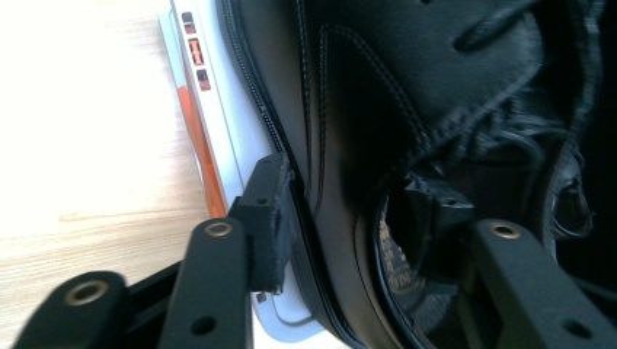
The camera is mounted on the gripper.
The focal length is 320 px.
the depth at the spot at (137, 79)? ~11.3 inches.
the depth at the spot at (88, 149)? ~10.9 inches.
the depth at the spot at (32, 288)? ~10.5 inches.
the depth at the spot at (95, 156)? ~10.9 inches.
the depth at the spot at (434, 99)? ~2.9 inches.
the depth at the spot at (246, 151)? ~6.2 inches.
